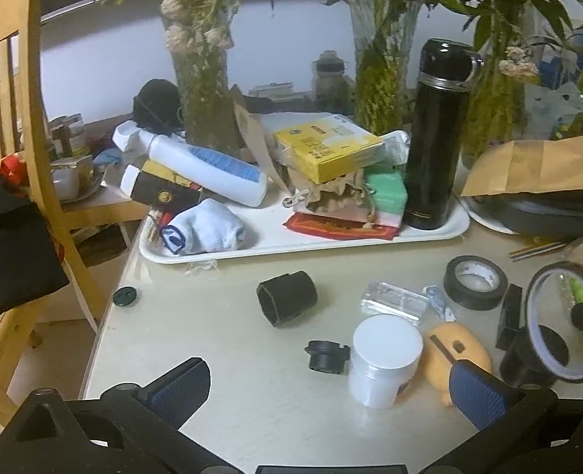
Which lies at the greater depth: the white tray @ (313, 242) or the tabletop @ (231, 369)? the white tray
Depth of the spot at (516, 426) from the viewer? approx. 6.6 cm
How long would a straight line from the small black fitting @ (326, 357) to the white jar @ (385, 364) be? approx. 6.0 cm
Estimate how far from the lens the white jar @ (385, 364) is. approx. 24.5 cm
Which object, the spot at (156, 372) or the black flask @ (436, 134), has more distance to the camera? the black flask @ (436, 134)
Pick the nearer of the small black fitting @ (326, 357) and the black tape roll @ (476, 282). the small black fitting
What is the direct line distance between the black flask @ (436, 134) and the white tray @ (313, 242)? approx. 19.2 cm
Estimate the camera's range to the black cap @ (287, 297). approx. 34.1 cm
